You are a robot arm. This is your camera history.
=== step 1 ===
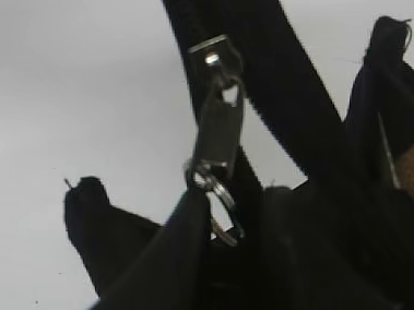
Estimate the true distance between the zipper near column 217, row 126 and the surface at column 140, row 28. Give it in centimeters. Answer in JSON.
{"value_cm": 30.7}

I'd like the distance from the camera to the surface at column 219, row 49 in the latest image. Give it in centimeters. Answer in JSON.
{"value_cm": 10.6}

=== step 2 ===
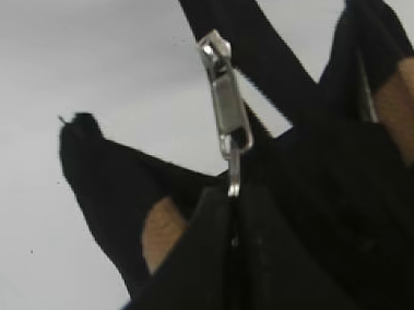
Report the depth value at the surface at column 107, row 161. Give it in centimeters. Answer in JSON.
{"value_cm": 15.7}

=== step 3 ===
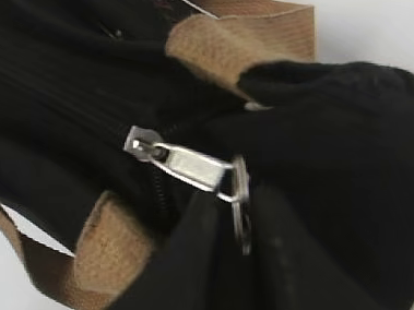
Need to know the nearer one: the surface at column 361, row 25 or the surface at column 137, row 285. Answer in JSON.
{"value": "surface at column 137, row 285"}

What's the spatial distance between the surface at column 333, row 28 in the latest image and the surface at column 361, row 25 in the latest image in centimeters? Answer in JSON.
{"value_cm": 1.7}

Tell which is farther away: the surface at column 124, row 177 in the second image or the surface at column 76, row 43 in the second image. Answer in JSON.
{"value": "surface at column 76, row 43 in the second image"}

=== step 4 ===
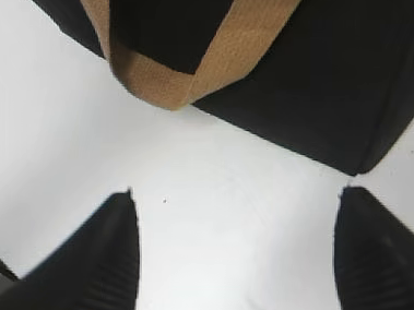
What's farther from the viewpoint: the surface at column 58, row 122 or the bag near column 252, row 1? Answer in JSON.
{"value": "surface at column 58, row 122"}

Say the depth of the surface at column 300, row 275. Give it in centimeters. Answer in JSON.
{"value_cm": 33.2}

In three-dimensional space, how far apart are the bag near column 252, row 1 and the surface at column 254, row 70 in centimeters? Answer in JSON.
{"value_cm": 4.7}

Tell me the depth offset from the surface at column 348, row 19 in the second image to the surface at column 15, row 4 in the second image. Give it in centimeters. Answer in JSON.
{"value_cm": 24.5}

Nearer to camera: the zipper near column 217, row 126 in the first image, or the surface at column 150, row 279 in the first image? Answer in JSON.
{"value": "surface at column 150, row 279 in the first image"}

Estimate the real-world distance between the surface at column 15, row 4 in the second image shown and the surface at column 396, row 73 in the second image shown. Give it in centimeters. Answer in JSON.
{"value_cm": 33.5}

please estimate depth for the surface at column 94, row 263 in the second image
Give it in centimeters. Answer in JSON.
{"value_cm": 33.1}

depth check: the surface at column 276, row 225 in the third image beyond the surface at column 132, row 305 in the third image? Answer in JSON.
{"value": true}

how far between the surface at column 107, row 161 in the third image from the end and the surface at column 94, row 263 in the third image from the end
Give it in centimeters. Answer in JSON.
{"value_cm": 18.9}

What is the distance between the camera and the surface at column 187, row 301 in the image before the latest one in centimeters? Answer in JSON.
{"value_cm": 7.8}

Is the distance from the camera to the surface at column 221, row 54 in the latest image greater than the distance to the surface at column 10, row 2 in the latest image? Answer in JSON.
{"value": false}

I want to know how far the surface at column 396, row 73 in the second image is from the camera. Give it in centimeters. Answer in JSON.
{"value_cm": 15.1}

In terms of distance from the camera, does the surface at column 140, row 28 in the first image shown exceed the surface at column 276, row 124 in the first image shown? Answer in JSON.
{"value": true}

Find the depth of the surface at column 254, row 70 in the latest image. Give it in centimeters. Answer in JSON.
{"value_cm": 25.9}

